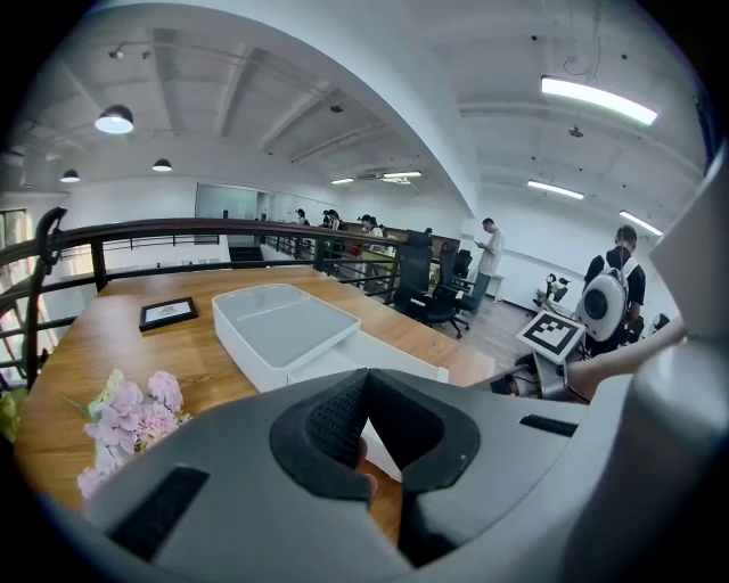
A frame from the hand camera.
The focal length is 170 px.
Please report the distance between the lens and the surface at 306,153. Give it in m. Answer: 4.8
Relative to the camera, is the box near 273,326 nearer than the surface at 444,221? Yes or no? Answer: yes
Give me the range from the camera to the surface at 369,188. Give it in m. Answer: 6.2
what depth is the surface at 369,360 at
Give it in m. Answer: 0.3
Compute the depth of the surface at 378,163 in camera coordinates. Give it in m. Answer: 5.1
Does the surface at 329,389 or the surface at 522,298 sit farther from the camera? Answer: surface at 522,298
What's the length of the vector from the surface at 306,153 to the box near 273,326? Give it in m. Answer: 6.8
